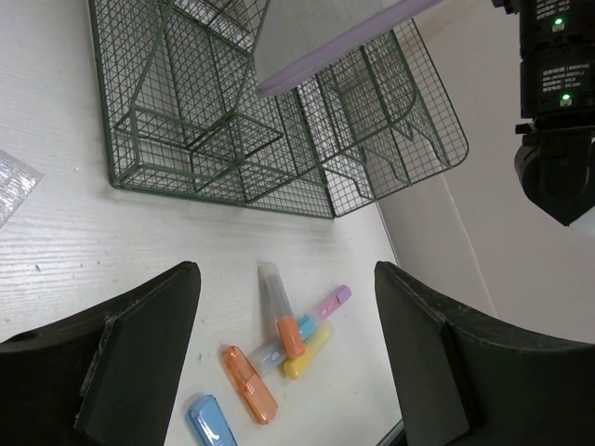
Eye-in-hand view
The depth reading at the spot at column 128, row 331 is 88 millimeters.
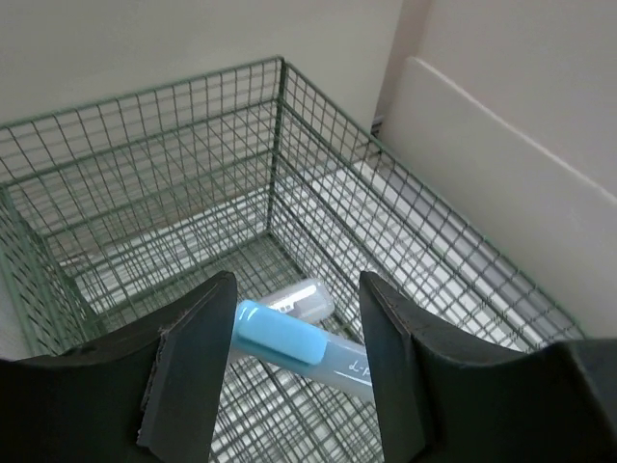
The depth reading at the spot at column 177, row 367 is 85 millimeters.
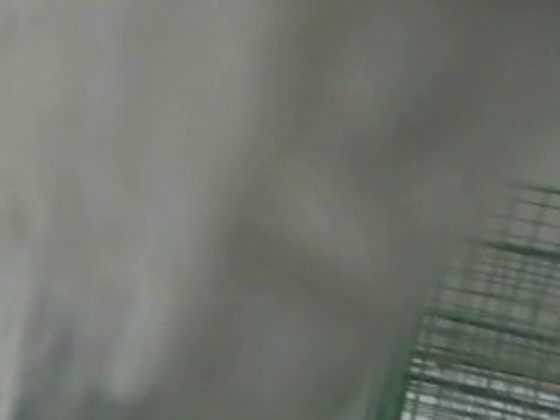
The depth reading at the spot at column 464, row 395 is 563 millimeters.
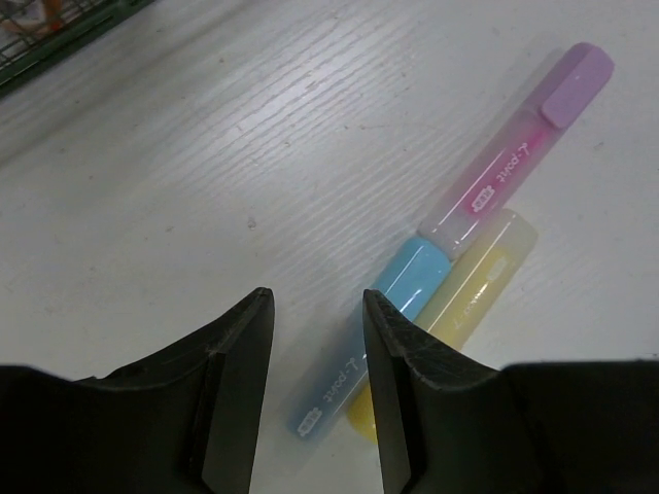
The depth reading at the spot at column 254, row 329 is 115 millimeters.
